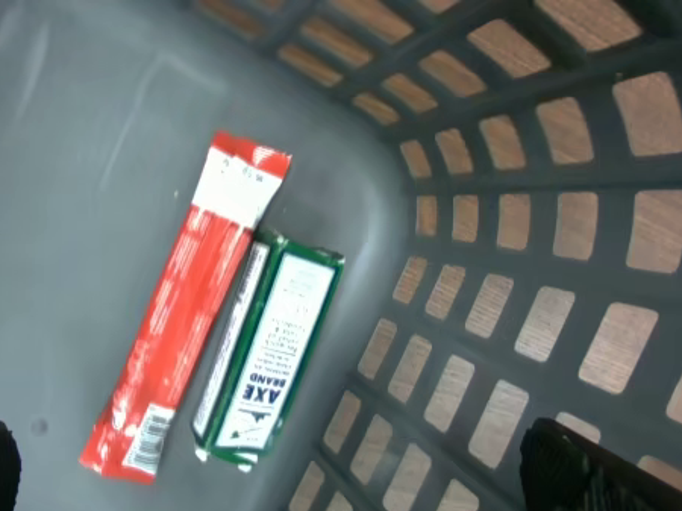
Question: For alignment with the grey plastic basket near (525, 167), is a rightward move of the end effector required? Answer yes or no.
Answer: yes

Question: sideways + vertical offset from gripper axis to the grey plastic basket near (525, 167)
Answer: 86 mm right, then 32 mm up

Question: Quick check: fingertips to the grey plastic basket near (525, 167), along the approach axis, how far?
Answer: 94 mm

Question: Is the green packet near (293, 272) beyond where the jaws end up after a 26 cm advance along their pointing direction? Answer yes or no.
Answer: no

